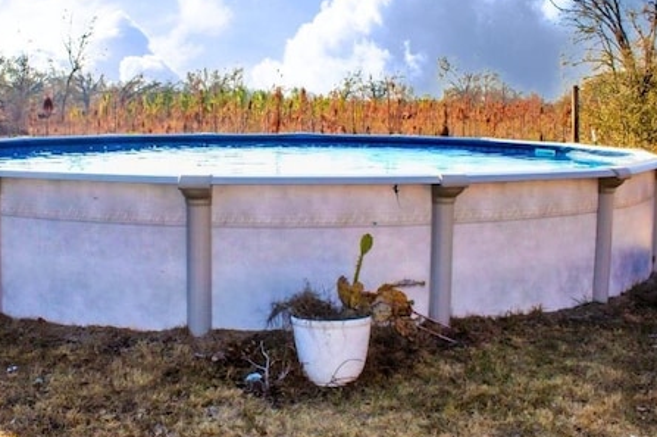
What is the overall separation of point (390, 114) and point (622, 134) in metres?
3.90

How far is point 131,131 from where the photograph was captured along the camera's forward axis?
44.4 feet

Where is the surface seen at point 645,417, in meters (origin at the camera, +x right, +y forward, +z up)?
(1.38, 3.47, -0.86)

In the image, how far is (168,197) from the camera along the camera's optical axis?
13.5ft

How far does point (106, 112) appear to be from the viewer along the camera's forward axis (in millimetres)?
13804

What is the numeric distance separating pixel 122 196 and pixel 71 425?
142 cm

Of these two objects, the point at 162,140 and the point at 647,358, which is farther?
the point at 162,140

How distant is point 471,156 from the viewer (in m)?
9.59

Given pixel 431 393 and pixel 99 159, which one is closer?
pixel 431 393

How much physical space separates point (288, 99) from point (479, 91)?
7603 mm

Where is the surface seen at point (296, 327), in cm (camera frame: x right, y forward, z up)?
(-16, 364, -52)

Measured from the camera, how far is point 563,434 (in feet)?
10.6

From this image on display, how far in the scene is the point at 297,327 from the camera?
3627 mm

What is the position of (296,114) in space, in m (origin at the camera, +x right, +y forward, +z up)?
(-0.57, 13.22, 1.83)

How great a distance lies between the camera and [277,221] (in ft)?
13.6

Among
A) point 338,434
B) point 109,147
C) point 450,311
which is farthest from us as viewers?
point 109,147

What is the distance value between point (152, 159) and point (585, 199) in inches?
211

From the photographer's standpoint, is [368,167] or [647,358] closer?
[647,358]

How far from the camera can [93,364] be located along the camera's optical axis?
386 cm

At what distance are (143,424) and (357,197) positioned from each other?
5.66 feet

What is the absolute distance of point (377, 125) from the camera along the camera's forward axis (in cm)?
1336

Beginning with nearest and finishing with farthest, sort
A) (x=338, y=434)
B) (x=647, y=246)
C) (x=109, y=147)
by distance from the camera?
(x=338, y=434), (x=647, y=246), (x=109, y=147)

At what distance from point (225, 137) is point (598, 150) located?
18.5 feet
